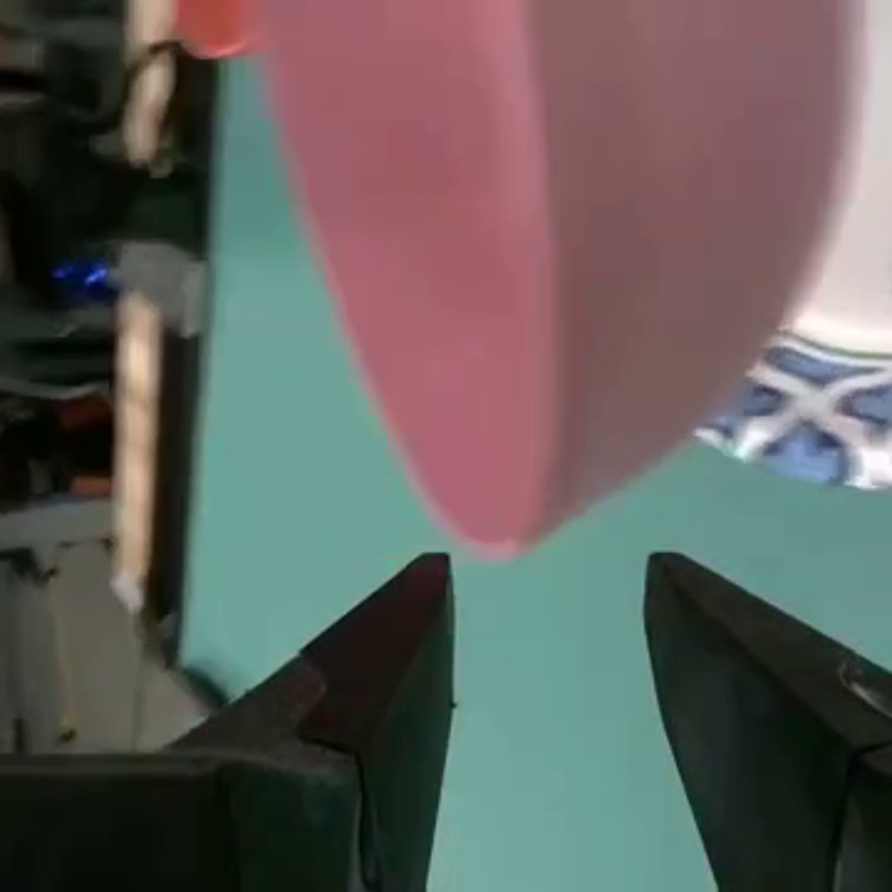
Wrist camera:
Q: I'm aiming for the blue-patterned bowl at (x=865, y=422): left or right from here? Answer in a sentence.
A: To reach the blue-patterned bowl at (x=865, y=422), the hand has to go right.
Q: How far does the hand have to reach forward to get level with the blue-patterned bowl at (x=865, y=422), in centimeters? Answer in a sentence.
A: The forward offset of the blue-patterned bowl at (x=865, y=422) from the gripper's fingertips along the gripper's axis is 10.4 cm.
